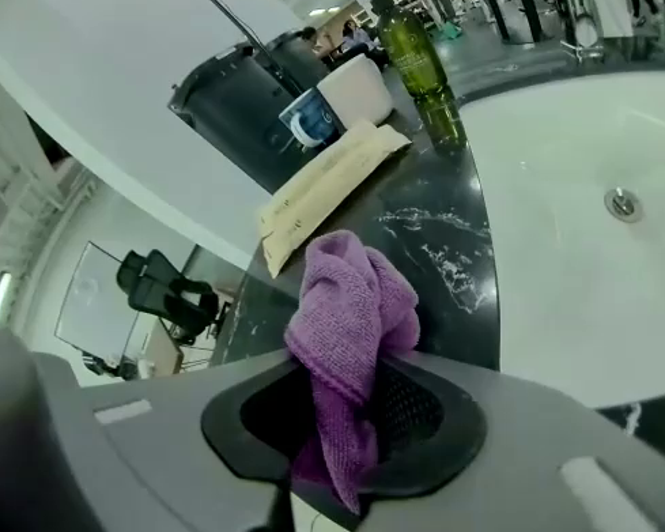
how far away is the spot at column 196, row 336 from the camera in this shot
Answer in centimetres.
153.1
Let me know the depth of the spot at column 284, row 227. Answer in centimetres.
20.9
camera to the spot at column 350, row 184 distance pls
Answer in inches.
7.5
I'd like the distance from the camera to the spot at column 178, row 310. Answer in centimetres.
142.1
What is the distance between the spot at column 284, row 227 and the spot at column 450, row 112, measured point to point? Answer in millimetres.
230
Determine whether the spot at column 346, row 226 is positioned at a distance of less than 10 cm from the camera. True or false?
False.
